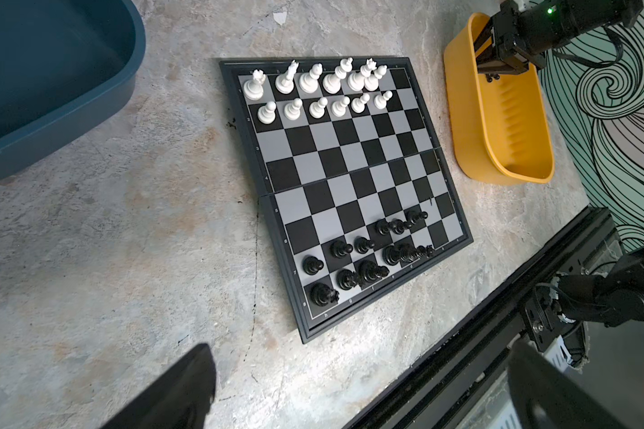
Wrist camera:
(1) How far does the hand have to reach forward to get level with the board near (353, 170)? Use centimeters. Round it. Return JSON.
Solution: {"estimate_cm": 24}
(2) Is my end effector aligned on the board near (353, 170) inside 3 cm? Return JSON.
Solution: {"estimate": false}
